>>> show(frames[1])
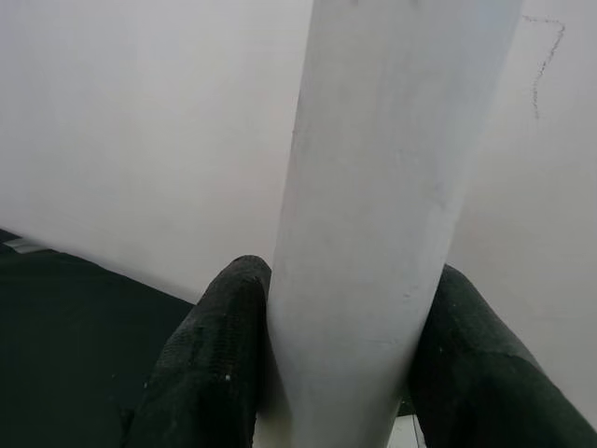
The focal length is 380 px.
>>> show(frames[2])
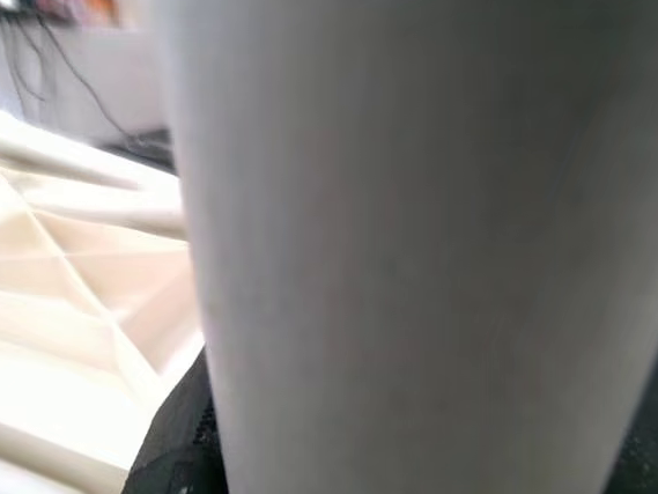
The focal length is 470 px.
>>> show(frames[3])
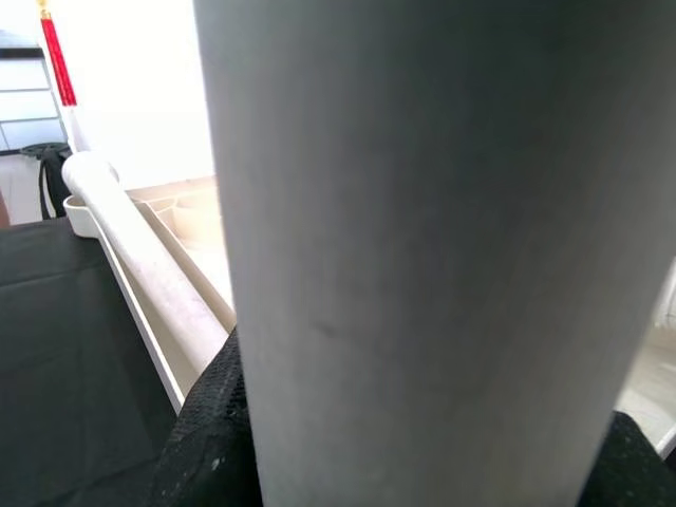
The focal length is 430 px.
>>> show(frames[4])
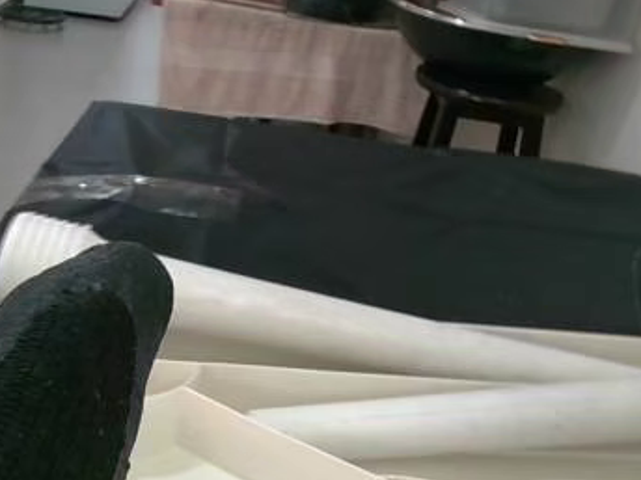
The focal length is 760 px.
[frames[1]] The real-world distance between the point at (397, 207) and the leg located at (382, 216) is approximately 3 mm.
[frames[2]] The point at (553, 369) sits 50 mm from the camera.
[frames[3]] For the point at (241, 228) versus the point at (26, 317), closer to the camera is the point at (241, 228).
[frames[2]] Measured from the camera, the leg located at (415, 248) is 48 mm away.
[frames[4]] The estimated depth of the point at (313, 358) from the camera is 407 mm.
